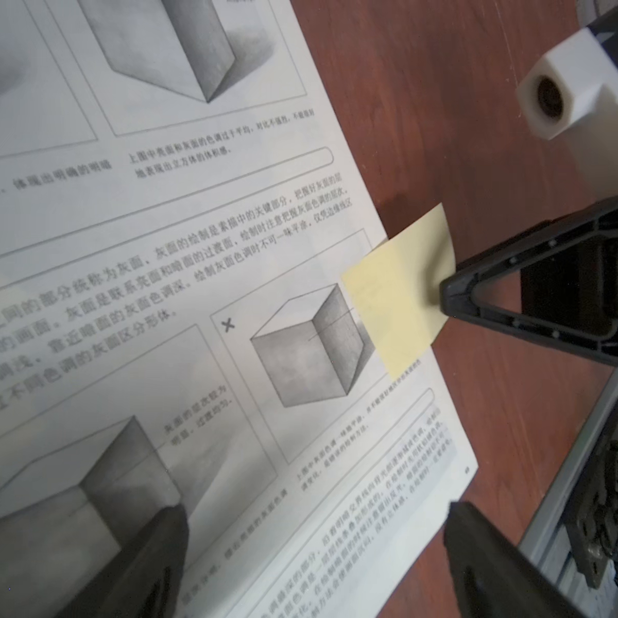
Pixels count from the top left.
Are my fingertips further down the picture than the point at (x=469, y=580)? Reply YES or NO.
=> NO.
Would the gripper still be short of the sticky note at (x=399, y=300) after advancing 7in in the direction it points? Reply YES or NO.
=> NO
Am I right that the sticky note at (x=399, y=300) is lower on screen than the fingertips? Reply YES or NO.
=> NO.
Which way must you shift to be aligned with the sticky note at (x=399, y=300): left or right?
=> Right.
